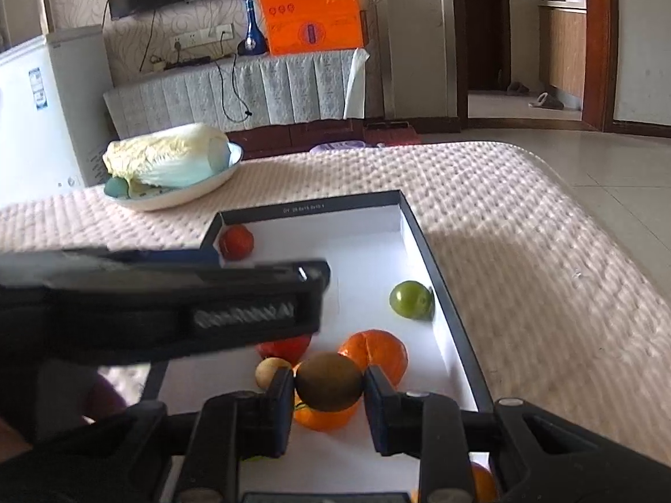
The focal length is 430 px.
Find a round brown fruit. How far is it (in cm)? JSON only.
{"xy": [330, 381], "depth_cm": 13.5}
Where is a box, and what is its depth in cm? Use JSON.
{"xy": [371, 241], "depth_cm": 38.3}
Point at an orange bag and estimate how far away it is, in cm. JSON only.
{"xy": [311, 7], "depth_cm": 148.9}
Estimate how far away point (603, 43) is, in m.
1.81
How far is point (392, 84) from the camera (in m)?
2.02
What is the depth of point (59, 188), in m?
1.74
